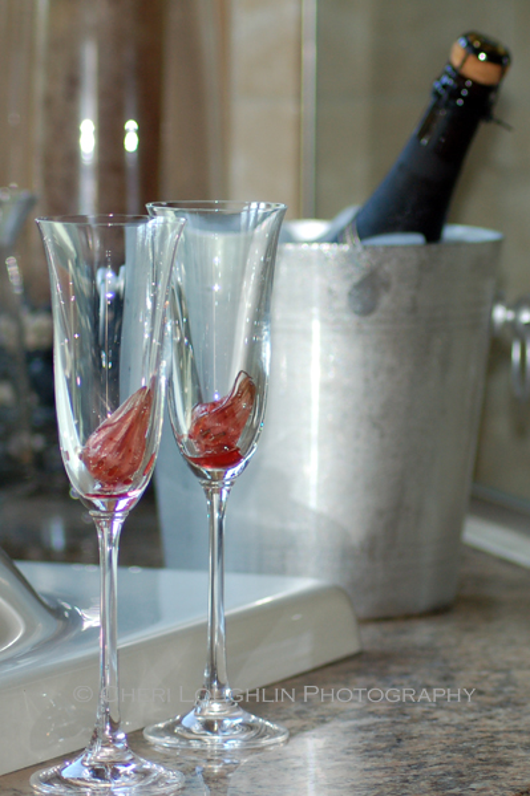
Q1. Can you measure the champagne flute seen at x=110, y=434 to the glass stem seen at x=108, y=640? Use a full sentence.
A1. The direct distance between the champagne flute seen at x=110, y=434 and the glass stem seen at x=108, y=640 works out to 8.6 cm.

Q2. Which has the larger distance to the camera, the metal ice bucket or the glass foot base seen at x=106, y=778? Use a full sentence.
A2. Comparing the metal ice bucket with the glass foot base seen at x=106, y=778, the object at greater depth is the metal ice bucket.

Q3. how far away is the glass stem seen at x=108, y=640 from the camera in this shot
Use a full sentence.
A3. The depth of the glass stem seen at x=108, y=640 is 66.8 cm.

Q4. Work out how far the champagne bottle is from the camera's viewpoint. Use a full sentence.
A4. From the viewpoint of this photo, the champagne bottle is 92.8 cm away.

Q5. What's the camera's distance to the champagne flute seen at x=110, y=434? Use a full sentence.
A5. The picture puts the champagne flute seen at x=110, y=434 at a depth of 65.4 cm.

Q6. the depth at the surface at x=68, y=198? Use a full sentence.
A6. The range from the camera to the surface at x=68, y=198 is 106.0 cm.

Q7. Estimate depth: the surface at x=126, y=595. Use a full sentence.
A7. The camera depth at the surface at x=126, y=595 is 81.9 cm.

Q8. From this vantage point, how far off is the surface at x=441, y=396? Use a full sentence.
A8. The picture puts the surface at x=441, y=396 at a depth of 89.6 cm.

